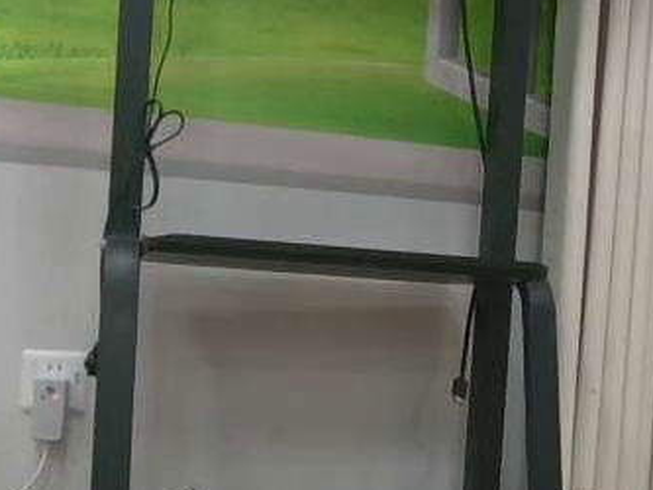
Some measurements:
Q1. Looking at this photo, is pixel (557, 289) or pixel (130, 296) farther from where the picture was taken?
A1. Pixel (557, 289).

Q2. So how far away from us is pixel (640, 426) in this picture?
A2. 43.5 in.

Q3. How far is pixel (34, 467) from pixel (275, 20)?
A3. 28.8 in.

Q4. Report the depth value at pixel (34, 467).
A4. 41.5 in.

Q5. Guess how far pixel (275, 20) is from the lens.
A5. 46.0 in.

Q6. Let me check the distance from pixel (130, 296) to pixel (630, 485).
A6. 30.5 in.

